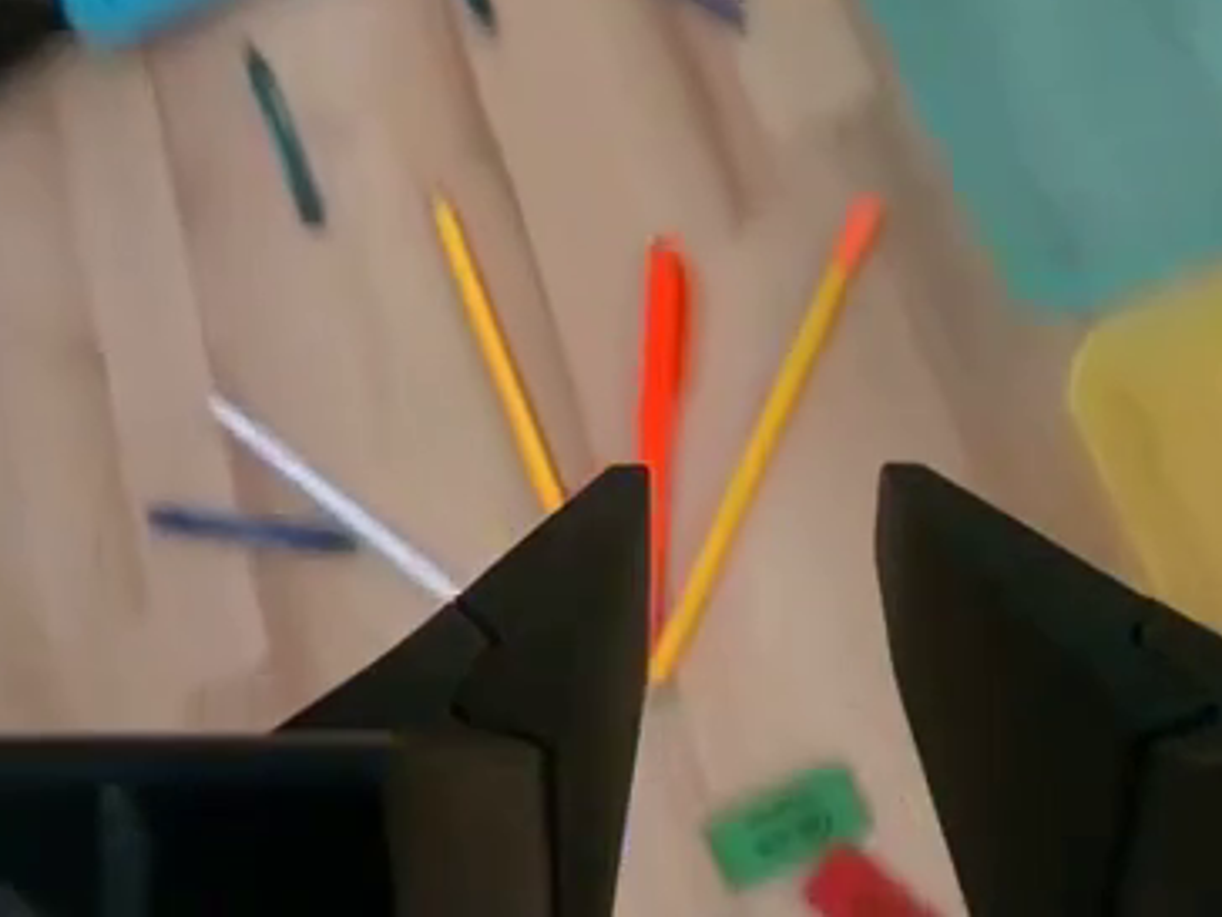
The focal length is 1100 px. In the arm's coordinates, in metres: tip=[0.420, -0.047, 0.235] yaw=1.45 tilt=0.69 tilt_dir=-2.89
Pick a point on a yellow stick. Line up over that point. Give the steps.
Yellow stick: at (861, 226)
Going straight down, the gripper lands at: (937, 581)
Gap right in the image ≈ -0.018 m
Gap up in the image ≈ 0.114 m
Image right, in the arm's axes = (cos(yaw), sin(yaw)) = (cos(1.45), sin(1.45)) = (0.121, 0.993)
Image up, in the arm's axes = (-sin(yaw), cos(yaw)) = (-0.993, 0.121)
Move = gap right · image right + gap up · image up = -0.018 · (0.121, 0.993) + 0.114 · (-0.993, 0.121) = (-0.115, -0.004) m
Goal = tip + move = (0.420, -0.047) + (-0.115, -0.004) = (0.305, -0.051) m
Length of the move = √((-0.115)² + (-0.004)²) = 0.115 m
Already lined up (within 0.02 m)? 0.115 ≥ 0.02, so no
